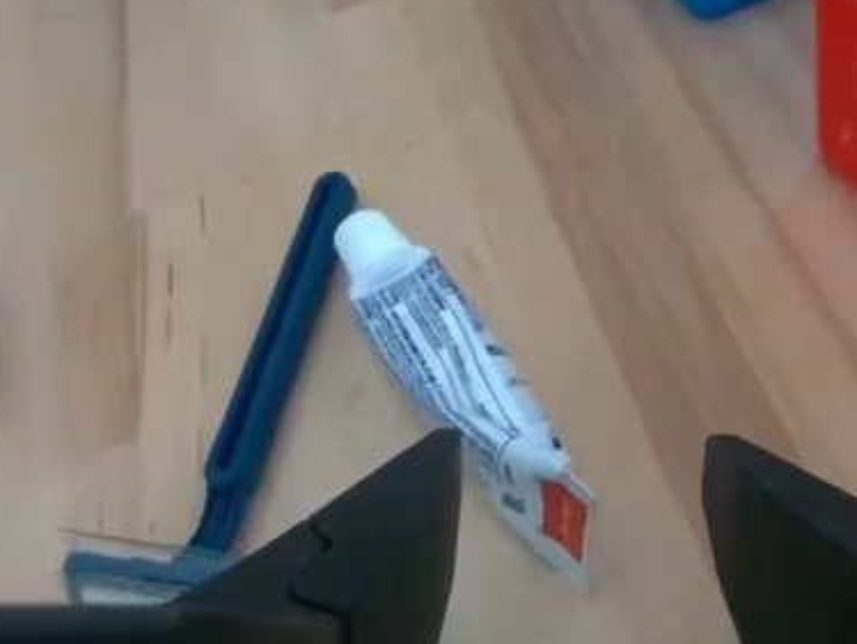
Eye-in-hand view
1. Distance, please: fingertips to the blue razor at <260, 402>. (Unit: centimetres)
approximately 8.9 centimeters
